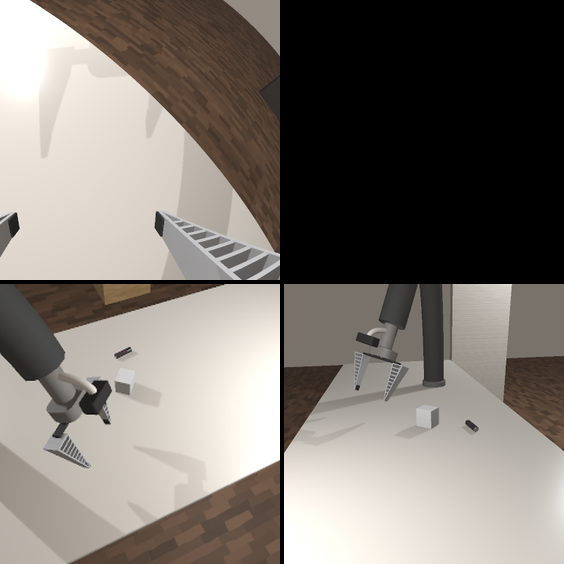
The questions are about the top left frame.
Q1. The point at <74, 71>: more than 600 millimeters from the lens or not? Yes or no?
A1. no

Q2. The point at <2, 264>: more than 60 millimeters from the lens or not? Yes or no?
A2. yes

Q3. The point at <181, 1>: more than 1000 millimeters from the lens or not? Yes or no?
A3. yes

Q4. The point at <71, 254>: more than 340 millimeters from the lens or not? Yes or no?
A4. no

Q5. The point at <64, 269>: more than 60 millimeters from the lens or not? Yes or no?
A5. yes

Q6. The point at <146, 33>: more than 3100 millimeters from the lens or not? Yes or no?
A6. no

